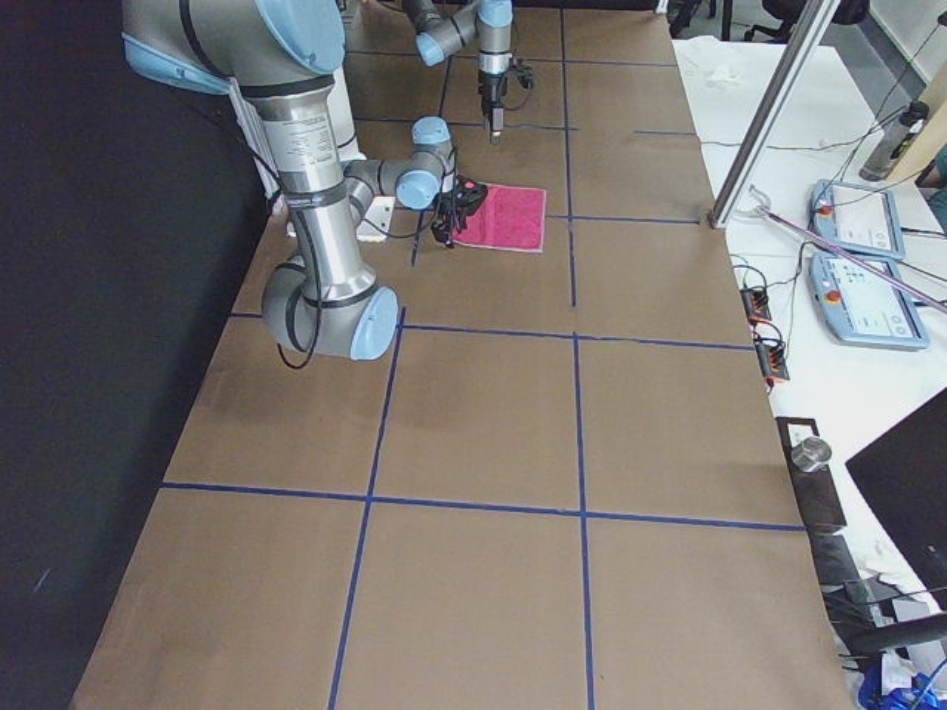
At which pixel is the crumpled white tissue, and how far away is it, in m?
(727, 79), 2.032 m
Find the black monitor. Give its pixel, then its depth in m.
(904, 469), 0.878 m
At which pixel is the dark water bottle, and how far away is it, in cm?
(913, 116), 156.5 cm
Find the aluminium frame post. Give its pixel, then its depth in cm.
(765, 127), 119.1 cm
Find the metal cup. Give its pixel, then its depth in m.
(810, 454), 1.086 m
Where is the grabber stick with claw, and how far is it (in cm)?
(767, 212), 162.8 cm
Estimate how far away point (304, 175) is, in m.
0.707
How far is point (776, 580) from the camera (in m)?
0.942
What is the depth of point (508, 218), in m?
1.461
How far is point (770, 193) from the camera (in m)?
1.685
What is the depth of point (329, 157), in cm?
71.0
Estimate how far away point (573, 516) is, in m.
1.004
